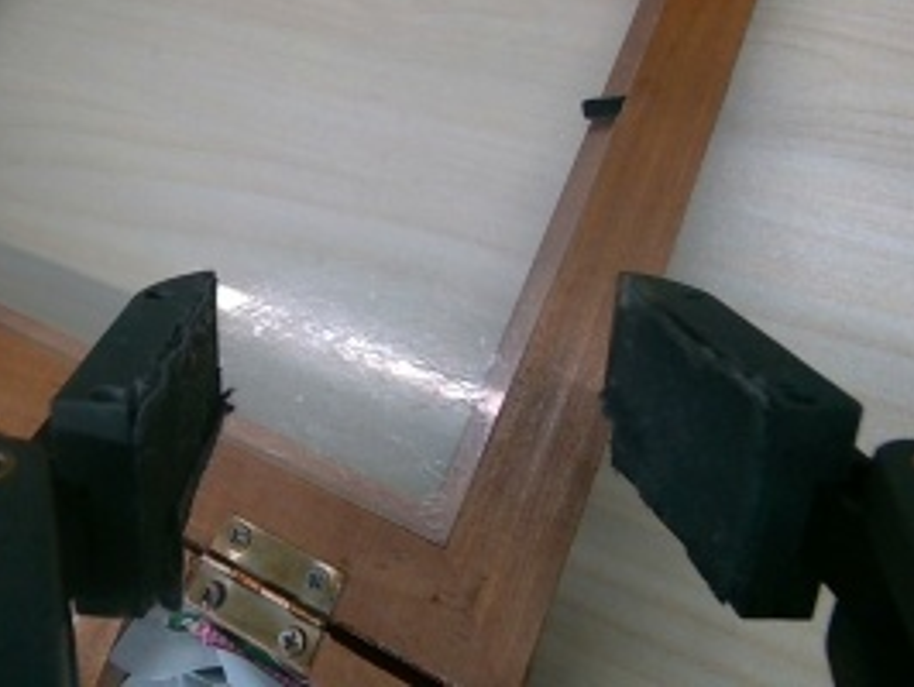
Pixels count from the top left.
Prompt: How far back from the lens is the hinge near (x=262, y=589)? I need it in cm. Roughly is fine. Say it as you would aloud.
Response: Twelve centimetres.

